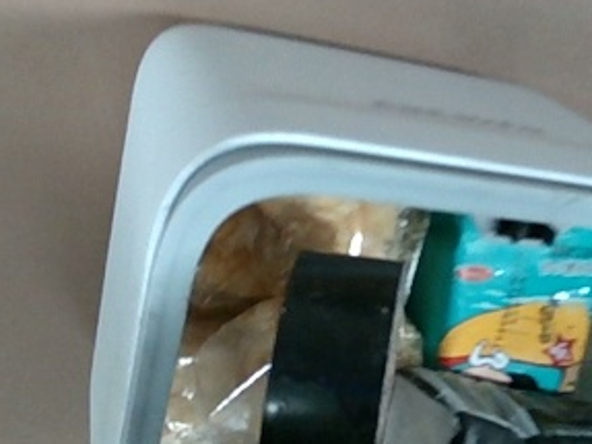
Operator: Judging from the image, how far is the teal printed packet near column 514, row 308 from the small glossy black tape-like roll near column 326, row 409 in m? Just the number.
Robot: 0.070
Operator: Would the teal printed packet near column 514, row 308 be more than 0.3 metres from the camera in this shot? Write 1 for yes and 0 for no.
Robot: 0
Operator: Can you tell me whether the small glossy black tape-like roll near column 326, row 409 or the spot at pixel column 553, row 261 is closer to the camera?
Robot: small glossy black tape-like roll near column 326, row 409
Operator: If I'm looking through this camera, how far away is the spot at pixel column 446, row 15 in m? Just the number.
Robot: 0.260
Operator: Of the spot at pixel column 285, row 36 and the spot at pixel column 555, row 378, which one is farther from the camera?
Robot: spot at pixel column 285, row 36
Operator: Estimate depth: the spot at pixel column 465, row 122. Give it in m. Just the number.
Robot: 0.183
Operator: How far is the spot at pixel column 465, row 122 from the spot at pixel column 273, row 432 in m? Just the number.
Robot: 0.086
